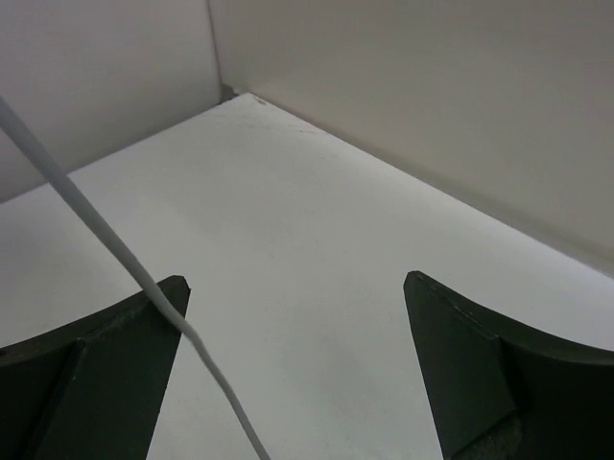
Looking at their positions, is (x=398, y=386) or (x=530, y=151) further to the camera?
(x=530, y=151)

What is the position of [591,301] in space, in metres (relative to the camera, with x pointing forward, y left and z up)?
(0.452, -0.341, -0.083)

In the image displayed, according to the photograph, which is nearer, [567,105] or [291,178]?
[567,105]

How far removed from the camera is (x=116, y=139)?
2.545 feet

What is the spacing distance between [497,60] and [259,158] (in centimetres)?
38.9

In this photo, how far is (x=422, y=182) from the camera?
615 mm

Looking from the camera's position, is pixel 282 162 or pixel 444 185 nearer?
pixel 444 185

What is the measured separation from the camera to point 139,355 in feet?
0.353

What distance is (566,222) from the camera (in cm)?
50.3

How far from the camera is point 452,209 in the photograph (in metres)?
0.569

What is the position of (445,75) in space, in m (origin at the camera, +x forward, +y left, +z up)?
(0.504, -0.183, 0.211)

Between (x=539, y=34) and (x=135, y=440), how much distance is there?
0.503 meters

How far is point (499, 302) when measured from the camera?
455mm

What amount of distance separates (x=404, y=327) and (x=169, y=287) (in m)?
0.351

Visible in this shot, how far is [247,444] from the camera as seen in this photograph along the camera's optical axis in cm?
35.2

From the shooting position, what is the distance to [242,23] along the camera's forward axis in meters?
0.735

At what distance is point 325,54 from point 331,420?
548mm
